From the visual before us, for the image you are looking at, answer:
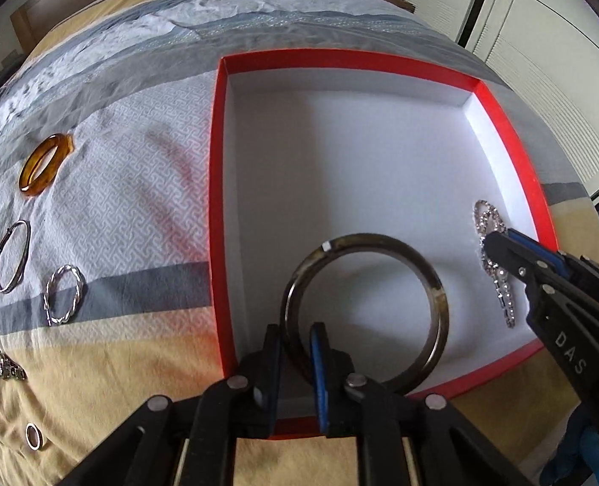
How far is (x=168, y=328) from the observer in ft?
0.36

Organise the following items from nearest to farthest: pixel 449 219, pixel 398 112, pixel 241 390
pixel 241 390
pixel 449 219
pixel 398 112

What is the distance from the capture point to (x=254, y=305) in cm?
11.9

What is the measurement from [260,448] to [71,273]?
0.492 feet

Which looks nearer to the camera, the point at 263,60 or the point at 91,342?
the point at 91,342

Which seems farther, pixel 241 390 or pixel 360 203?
pixel 360 203

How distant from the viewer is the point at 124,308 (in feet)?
0.37

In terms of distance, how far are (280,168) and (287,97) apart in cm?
7.1

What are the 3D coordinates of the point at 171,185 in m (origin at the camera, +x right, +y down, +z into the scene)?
(-0.077, -0.036, 0.142)

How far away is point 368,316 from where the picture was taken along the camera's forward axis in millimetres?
121

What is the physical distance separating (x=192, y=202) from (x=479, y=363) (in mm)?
188

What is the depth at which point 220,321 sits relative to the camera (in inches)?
3.50

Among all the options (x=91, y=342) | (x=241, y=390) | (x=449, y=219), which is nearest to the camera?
(x=241, y=390)

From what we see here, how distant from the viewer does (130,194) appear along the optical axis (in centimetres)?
13.9

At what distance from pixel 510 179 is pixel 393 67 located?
0.12 metres

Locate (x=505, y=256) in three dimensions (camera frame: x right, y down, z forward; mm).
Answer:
(122, 5, 119)

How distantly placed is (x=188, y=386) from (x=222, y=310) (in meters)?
0.05

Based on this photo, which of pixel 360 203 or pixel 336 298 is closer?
pixel 336 298

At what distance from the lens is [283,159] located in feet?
0.50

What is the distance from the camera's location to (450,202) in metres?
0.15

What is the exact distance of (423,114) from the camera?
182 mm

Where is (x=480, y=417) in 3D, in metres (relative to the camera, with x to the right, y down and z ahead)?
(0.103, 0.095, 0.095)

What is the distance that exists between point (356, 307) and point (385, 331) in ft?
0.06
